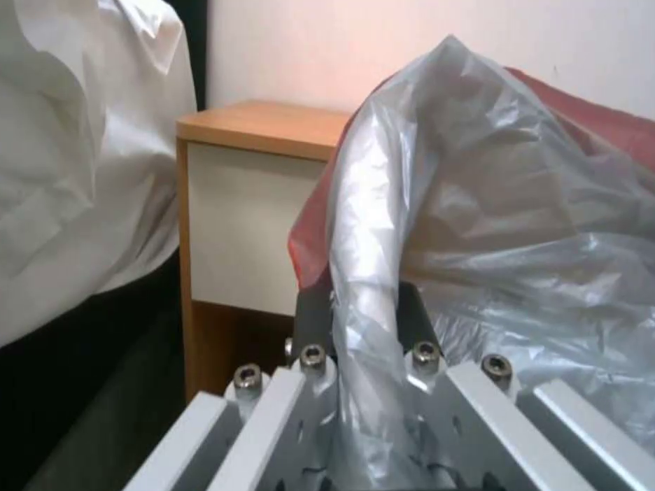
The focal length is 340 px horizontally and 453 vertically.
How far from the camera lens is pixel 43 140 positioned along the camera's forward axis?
21.5cm

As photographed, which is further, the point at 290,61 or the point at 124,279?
the point at 290,61

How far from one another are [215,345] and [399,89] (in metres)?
0.491

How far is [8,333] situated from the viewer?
9.70 inches

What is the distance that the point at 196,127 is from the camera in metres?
0.365

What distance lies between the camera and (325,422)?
9.4 cm

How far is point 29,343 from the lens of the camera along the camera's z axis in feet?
1.026

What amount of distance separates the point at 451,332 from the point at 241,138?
0.276 meters

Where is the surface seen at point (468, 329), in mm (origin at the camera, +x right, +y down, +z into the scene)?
(69, 31, 167)

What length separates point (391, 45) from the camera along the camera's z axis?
64.1 centimetres

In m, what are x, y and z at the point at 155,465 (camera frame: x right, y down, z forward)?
(-0.035, 0.034, 0.069)

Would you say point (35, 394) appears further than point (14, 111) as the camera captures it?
Yes

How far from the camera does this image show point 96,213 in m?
0.341

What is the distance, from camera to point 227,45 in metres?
0.656

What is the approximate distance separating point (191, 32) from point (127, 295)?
0.378 m

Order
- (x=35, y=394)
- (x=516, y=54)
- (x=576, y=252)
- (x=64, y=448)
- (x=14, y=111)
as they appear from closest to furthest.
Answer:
1. (x=576, y=252)
2. (x=14, y=111)
3. (x=35, y=394)
4. (x=64, y=448)
5. (x=516, y=54)

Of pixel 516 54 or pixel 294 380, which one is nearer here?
pixel 294 380

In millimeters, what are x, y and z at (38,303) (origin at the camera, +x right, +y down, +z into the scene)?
(-234, 35, 273)

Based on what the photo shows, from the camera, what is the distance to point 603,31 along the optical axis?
2.014 feet

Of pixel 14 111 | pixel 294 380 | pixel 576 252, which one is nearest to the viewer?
pixel 294 380

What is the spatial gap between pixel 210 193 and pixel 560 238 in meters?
0.342

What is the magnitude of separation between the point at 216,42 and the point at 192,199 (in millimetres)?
365

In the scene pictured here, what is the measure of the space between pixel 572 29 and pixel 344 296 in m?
0.739
